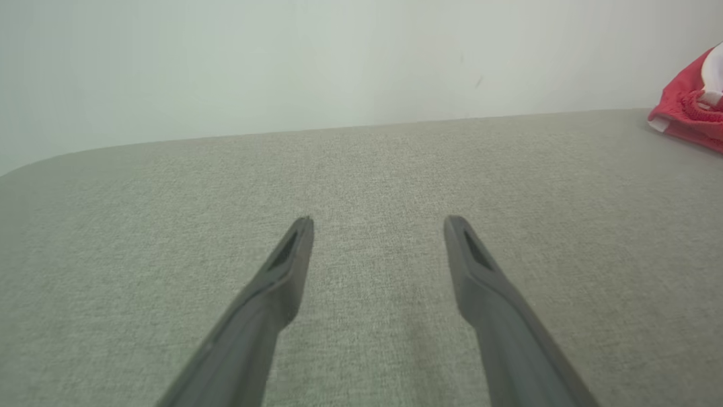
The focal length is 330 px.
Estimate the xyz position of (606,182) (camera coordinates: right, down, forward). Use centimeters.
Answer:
(18.8, -1.6, 23.9)

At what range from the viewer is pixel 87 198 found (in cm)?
26.9

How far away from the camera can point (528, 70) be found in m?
0.53

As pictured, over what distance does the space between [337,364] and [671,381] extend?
145 mm

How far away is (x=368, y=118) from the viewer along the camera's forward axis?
1.795ft

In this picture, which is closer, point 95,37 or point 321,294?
point 321,294

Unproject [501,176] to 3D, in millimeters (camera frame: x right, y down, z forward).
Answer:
(109, -21, 251)

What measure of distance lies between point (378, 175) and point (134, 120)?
0.46 meters

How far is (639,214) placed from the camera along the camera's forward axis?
0.21 metres

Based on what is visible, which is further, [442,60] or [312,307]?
[442,60]

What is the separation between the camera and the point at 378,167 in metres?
0.28

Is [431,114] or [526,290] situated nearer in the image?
[526,290]

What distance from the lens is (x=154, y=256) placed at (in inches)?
7.93

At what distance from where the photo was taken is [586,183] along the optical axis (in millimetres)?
240

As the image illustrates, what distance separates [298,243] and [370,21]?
0.47 meters

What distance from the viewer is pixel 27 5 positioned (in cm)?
42.0

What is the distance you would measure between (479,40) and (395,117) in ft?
0.57
